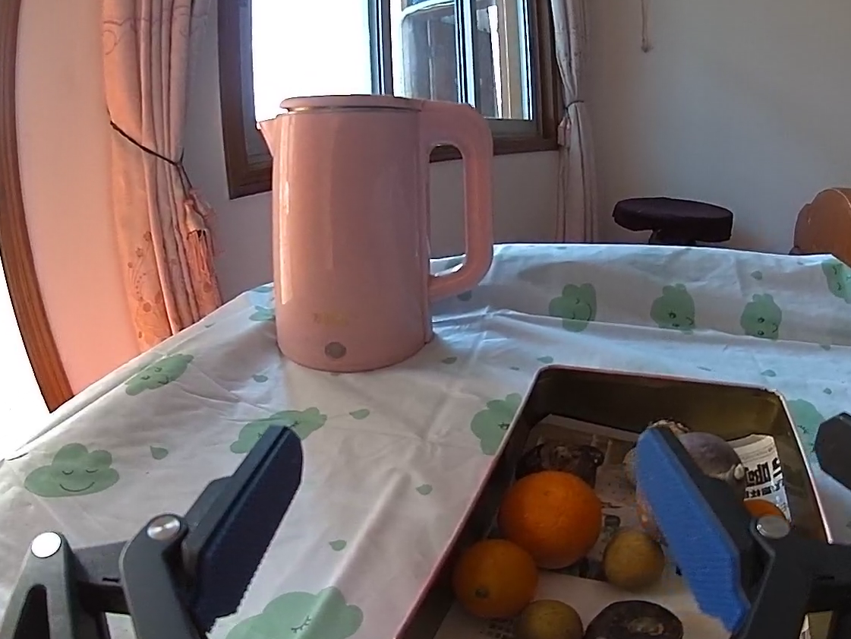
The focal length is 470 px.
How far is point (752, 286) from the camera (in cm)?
39.6
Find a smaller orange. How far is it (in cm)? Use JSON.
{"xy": [494, 582], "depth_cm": 14.3}
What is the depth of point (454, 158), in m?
1.618
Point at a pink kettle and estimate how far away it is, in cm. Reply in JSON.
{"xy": [355, 287], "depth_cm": 34.9}
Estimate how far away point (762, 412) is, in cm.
22.6
